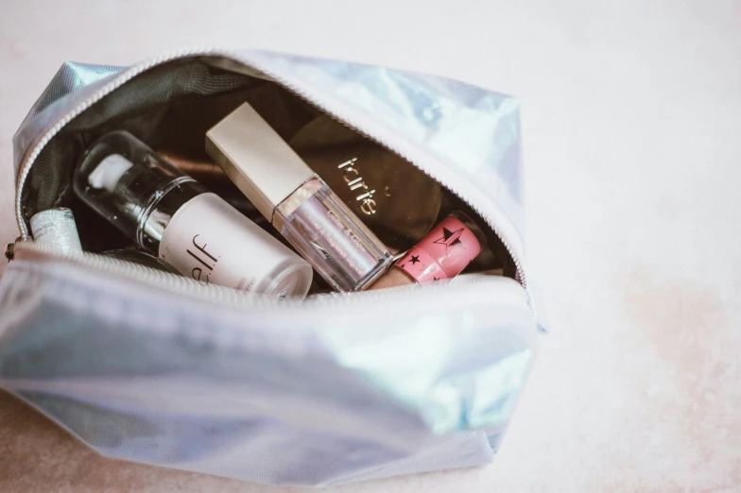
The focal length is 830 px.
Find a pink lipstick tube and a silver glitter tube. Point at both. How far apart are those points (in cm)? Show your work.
Pink lipstick tube: at (437, 254), depth ≈ 28.5 cm
Silver glitter tube: at (57, 229), depth ≈ 27.5 cm
Gap in the image plane ≈ 12.6 cm
Depth gap = 28.5 − 27.5 = 1.0 cm
Total distance = √(gap in the image plane² + depth gap²) = √(12.6² + 1.0²) = 12.6 cm
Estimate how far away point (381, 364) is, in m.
0.245
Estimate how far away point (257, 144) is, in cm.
28.1
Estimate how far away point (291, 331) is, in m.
0.242
